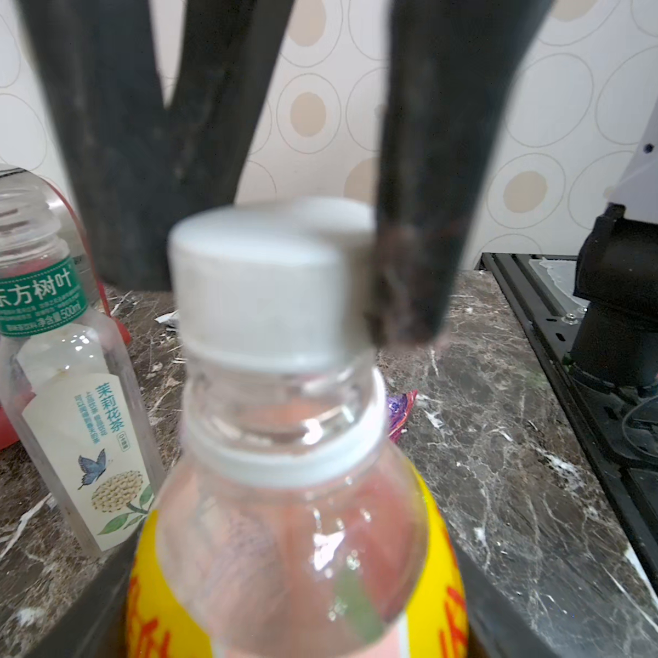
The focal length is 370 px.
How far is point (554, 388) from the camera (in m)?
0.346
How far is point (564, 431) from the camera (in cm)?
30.2
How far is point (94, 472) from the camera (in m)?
0.203
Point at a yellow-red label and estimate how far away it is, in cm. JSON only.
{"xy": [429, 631], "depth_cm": 6.0}
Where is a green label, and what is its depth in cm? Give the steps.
Position in the image: (34, 302)
Endpoints: (26, 274), (40, 333)
Size in the image = √((40 − 26)² + (333 − 274)²) = 61 px
Real size ≈ 2.6 cm
Distance = focal length × real size / size in the image = 370 × 2.6 / 61 = 15.8 cm
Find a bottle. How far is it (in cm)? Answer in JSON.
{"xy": [60, 366], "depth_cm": 17.6}
